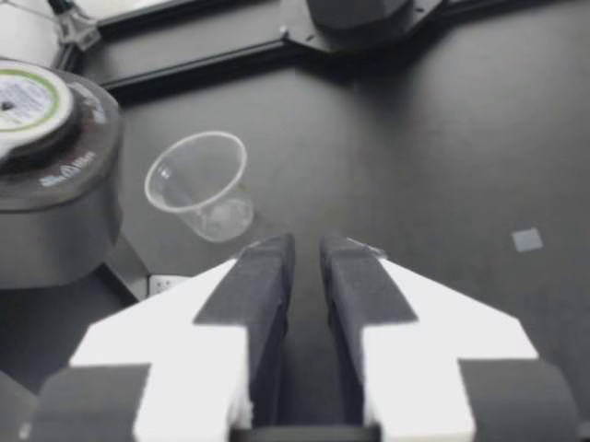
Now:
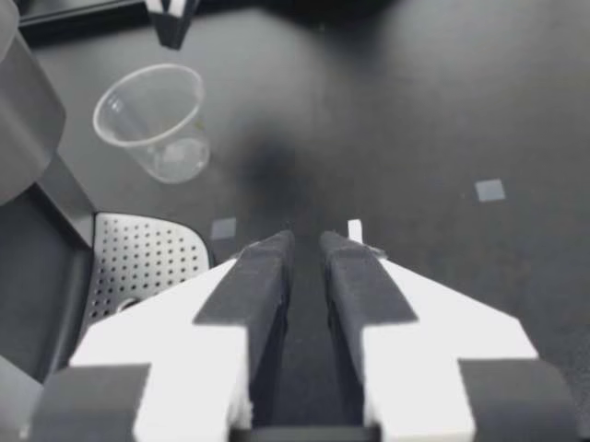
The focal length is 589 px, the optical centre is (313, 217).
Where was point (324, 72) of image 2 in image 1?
[358, 129]
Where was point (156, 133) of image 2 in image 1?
[202, 195]
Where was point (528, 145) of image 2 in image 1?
[562, 192]
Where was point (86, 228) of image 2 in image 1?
[140, 289]
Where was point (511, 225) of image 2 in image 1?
[549, 272]
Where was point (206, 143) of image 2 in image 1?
[250, 202]
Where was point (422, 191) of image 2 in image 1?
[460, 241]
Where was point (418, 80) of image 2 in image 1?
[449, 133]
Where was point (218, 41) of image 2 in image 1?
[257, 104]
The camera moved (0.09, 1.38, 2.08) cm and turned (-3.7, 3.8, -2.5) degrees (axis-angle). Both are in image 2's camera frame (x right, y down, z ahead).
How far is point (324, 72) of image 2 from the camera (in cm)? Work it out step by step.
Same point in image 1: (358, 129)
Lens distortion: small
Corrected for the turn = (358, 129) rotated by (3.7, -3.8, 2.5) degrees = (324, 91)
Parallax in y = 91 - 72 = 19 px
Pixels from centre = 91 - 217 = -126 px
Depth = (focal length * move down - pixels from centre * move ahead) / parallax = (589 * 1.38 - (-126) * 2.08) / 19 = (812.82 - (-262.08)) / 19 = 1074.9 / 19 = 56.6 cm
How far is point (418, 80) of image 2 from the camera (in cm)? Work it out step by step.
Same point in image 1: (449, 133)
Lens distortion: small
Corrected for the turn = (449, 133) rotated by (3.7, -3.8, 2.5) degrees = (414, 100)
Parallax in y = 100 - 80 = 20 px
Pixels from centre = 100 - 217 = -117 px
Depth = (focal length * move down - pixels from centre * move ahead) / parallax = (589 * 1.38 - (-117) * 2.08) / 20 = (812.82 - (-243.36)) / 20 = 1056.18 / 20 = 52.8 cm
